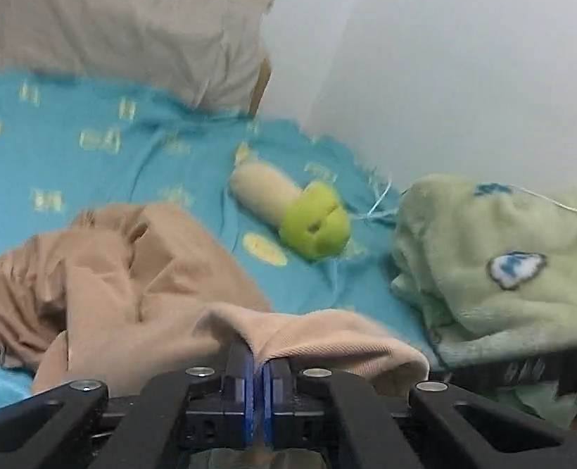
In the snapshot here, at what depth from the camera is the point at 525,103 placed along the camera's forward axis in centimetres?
106.3

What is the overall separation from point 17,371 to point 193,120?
2.662ft

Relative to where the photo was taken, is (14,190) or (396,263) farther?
(396,263)

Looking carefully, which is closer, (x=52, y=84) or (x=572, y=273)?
(x=572, y=273)

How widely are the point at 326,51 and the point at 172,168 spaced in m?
0.951

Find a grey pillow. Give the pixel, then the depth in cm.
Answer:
[127,28], 104.6 cm

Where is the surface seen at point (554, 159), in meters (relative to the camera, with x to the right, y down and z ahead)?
(0.562, -0.153, 0.998)

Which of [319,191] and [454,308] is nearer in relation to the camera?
[454,308]

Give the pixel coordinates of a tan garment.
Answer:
(127, 282)

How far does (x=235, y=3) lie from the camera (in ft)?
4.077

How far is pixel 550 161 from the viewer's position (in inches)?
39.66

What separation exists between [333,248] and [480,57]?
28.53 inches

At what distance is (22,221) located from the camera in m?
0.528

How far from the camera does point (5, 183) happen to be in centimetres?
57.7

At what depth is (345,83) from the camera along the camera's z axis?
5.097ft

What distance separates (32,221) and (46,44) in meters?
0.612

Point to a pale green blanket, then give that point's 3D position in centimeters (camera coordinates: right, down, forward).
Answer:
(499,267), at (25.1, 4.0, 58.8)

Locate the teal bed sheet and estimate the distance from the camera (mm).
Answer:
(28,169), 628 mm

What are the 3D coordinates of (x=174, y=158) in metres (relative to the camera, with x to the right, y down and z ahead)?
(-0.189, -0.126, 0.853)

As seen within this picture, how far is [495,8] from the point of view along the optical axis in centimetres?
112.3

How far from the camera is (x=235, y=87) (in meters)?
1.262
